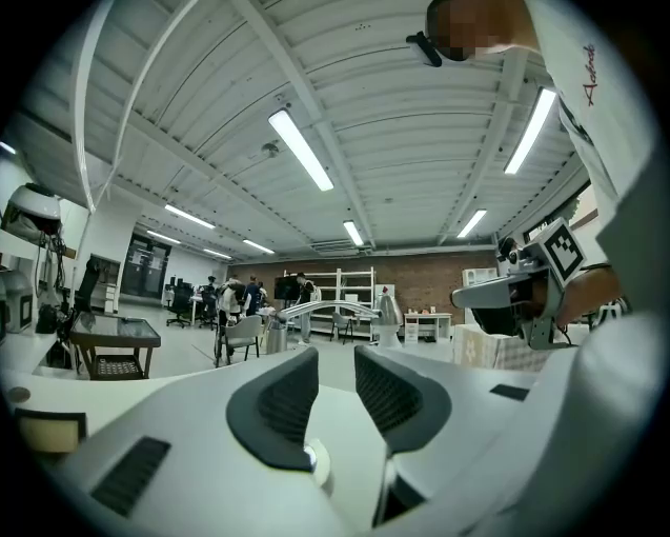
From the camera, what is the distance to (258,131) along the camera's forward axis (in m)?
1.432

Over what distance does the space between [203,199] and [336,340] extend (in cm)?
453.9

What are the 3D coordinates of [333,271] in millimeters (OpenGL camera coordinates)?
(-35, -85, -5111)

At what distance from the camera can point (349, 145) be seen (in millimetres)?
1691

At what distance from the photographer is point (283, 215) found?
350.0 centimetres

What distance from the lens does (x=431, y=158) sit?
171.5 cm

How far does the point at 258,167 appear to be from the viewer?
2.043 metres

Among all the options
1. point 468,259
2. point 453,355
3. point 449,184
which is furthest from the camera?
point 468,259

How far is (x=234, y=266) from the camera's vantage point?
6.083 metres

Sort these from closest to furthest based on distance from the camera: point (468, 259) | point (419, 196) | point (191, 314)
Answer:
point (419, 196), point (191, 314), point (468, 259)

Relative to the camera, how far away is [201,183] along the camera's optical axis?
217.5cm

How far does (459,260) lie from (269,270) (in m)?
6.365

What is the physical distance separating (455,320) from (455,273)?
1375 mm

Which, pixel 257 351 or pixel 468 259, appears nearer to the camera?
pixel 257 351

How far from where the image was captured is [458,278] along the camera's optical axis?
13.137 feet

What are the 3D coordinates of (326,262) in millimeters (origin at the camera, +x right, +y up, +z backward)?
(-280, 193, -5237)

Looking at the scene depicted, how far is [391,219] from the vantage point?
3.492 metres

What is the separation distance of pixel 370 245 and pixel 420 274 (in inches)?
67.17

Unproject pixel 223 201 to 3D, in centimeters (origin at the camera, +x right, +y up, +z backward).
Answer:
(-236.9, 142.0, -280.7)

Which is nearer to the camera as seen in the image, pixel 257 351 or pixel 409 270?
pixel 257 351

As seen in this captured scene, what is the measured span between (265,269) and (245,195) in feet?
11.762

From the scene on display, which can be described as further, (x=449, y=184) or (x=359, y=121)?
(x=449, y=184)

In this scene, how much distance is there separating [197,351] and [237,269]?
180.29 inches
